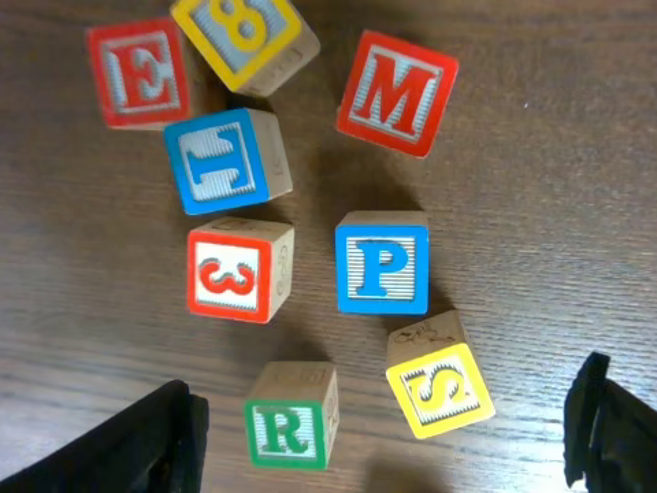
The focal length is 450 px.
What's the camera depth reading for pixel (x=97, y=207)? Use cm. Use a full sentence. Relative to the camera, pixel (x=97, y=207) sits at a depth of 19.7 centimetres.
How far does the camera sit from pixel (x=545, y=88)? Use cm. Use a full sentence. Pixel (x=545, y=88) has a depth from the camera of 15.4 centimetres.
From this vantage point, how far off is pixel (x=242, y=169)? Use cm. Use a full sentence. The estimated depth of pixel (x=242, y=169) from the camera is 14.8 centimetres.
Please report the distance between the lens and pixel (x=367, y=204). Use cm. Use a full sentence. Looking through the camera, pixel (x=367, y=204) is about 17.5 centimetres away.
